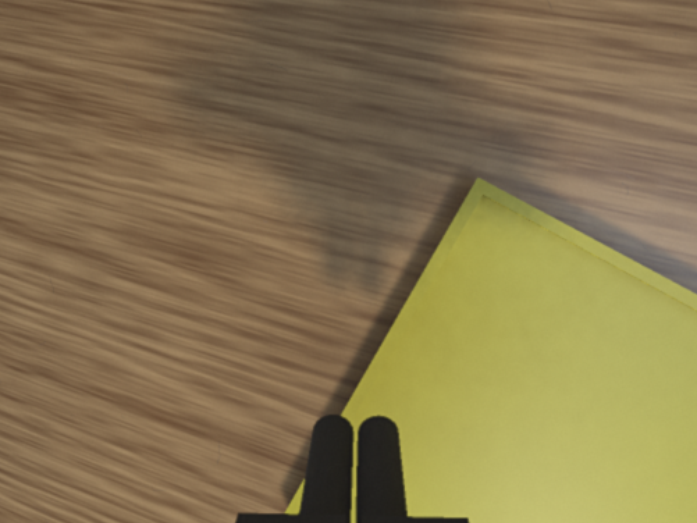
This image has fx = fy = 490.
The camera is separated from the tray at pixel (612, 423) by 17 cm.
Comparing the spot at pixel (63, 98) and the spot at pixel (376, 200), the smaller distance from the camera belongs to the spot at pixel (376, 200).
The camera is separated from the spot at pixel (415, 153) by 18 cm.
